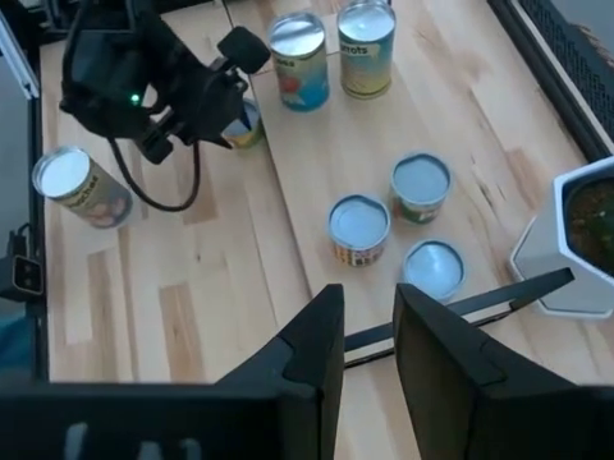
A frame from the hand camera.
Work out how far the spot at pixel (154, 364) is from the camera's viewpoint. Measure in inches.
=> 19.7 in
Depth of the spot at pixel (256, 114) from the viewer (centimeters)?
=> 58.0 cm
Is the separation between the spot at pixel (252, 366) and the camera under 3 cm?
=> no
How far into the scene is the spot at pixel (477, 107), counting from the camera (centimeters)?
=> 58.2 cm
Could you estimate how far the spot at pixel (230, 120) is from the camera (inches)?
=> 17.8 in
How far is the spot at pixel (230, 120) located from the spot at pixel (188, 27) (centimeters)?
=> 35.1 cm
